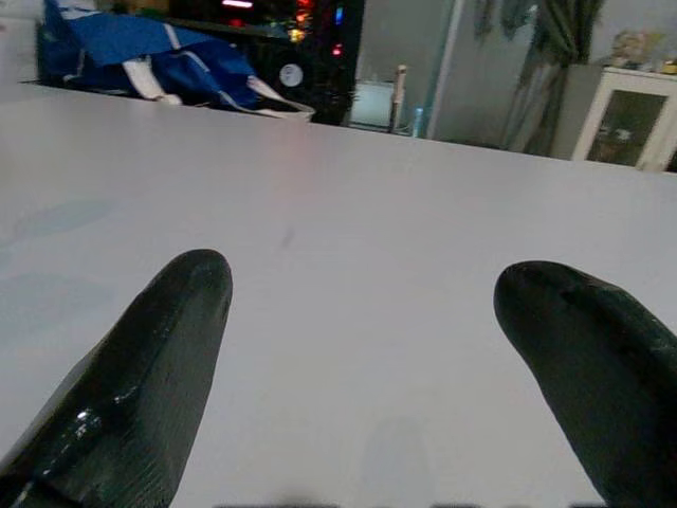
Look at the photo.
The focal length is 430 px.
- Need depth of point <644, 422> from the camera.
(1) 0.045 m
(2) 0.090 m
(3) 0.064 m
(4) 0.032 m
- 3
- Kindly provide the distance between point <548, 352> and point <191, 269>.
(1) 0.073 m
(2) 0.159 m
(3) 0.346 m
- 1
- What depth would a depth sensor at the camera report for point <243, 489>?
(1) 0.071 m
(2) 0.138 m
(3) 0.019 m
(4) 0.037 m
- 2
- Okay, point <548, 352> versus point <24, 236>: which one's closer to the camera?
(1) point <548, 352>
(2) point <24, 236>
- 1
